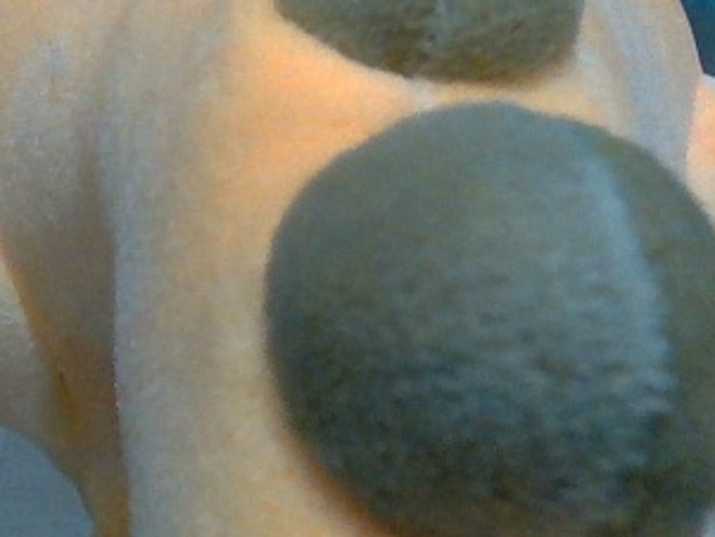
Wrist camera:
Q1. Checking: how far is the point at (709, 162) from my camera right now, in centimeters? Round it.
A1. Looks like 13 centimeters.

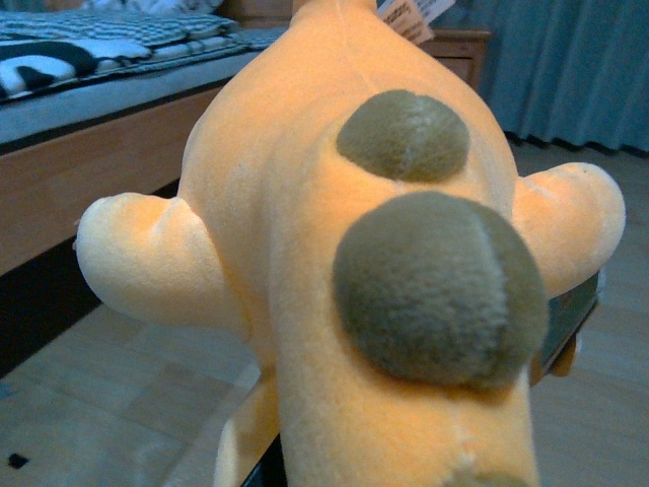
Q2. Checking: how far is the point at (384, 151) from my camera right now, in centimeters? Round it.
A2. Looks like 6 centimeters.

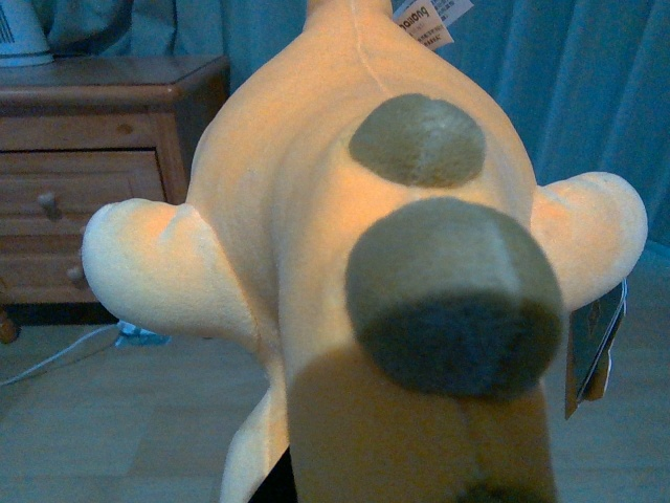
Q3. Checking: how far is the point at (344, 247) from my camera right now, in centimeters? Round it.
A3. Looks like 6 centimeters.

